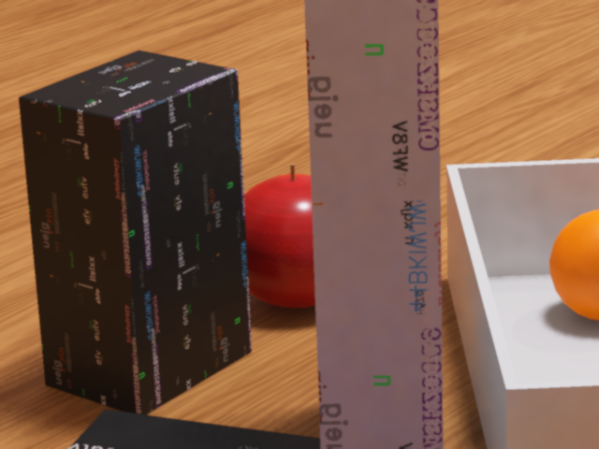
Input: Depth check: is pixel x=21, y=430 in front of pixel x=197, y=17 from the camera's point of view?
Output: yep
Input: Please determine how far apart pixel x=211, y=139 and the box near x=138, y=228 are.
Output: 6.9 centimeters
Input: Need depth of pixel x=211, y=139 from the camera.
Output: 108.0 centimeters
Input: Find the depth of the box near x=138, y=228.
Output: 104.5 centimeters
